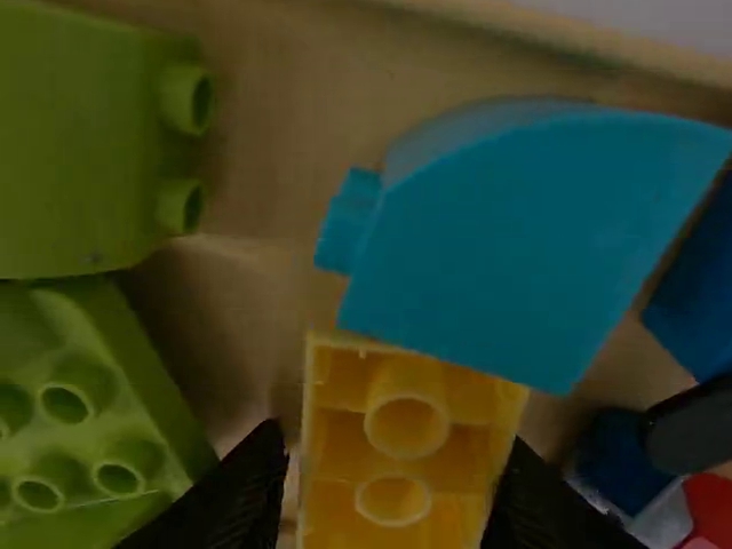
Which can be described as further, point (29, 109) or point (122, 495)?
point (122, 495)

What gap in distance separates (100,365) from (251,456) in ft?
0.09

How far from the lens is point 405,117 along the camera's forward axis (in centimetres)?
7.1

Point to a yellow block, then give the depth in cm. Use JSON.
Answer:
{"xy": [400, 439], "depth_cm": 6.6}

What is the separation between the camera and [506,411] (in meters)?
0.06

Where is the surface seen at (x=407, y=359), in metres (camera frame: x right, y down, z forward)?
(0.005, 0.012, 0.065)

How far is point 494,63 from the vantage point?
0.219 feet

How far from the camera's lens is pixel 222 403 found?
0.321ft

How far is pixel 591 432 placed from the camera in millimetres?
90

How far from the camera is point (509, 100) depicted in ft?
0.20

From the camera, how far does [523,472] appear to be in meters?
0.07

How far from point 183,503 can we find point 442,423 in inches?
1.47

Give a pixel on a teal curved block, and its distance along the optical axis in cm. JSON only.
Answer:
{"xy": [526, 240], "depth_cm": 4.5}

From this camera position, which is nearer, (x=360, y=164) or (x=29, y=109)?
(x=29, y=109)

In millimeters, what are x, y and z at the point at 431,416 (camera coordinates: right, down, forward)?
(8, 20, 66)

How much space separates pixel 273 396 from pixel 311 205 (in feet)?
0.14

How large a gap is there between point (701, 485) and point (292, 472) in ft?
0.28

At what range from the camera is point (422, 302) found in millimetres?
49
